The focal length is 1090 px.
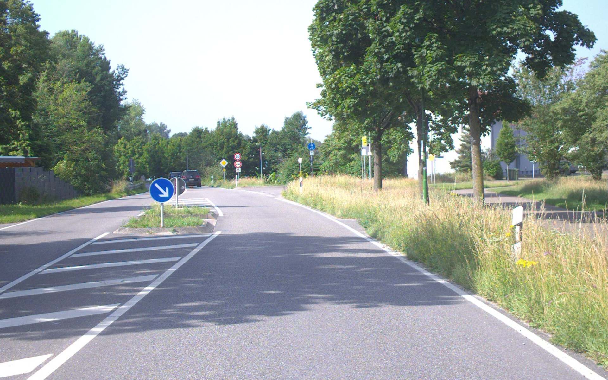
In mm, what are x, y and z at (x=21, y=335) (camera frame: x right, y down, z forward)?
(-2660, 1405, 10268)

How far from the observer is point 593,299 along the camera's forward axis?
8.91 m

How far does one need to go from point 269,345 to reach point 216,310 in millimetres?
2284

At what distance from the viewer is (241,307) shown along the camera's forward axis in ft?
40.8

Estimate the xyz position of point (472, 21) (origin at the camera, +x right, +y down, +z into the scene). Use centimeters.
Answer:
(410, -394, 2609)

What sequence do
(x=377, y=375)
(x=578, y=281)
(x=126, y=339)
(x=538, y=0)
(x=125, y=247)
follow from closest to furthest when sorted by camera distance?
(x=377, y=375) → (x=578, y=281) → (x=126, y=339) → (x=125, y=247) → (x=538, y=0)

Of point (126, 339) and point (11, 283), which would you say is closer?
point (126, 339)

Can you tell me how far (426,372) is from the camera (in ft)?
27.7

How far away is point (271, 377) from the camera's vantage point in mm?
8135

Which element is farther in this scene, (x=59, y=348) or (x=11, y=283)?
(x=11, y=283)

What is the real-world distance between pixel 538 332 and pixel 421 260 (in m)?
8.10

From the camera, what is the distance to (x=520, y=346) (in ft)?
31.9

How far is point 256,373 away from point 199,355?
3.29 feet

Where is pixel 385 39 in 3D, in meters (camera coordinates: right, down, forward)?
(2.01, -3.53, 26.30)

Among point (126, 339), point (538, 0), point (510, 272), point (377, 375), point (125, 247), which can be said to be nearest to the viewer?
point (377, 375)

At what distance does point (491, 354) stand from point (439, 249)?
763 centimetres

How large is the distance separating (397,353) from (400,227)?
12933 millimetres

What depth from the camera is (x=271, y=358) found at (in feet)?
29.6

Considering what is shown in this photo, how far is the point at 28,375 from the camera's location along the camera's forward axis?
8.29 meters

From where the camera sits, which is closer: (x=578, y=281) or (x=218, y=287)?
(x=578, y=281)

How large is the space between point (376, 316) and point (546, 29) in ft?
48.3

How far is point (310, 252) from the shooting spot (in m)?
20.5

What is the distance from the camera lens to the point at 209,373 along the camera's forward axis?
27.7 ft
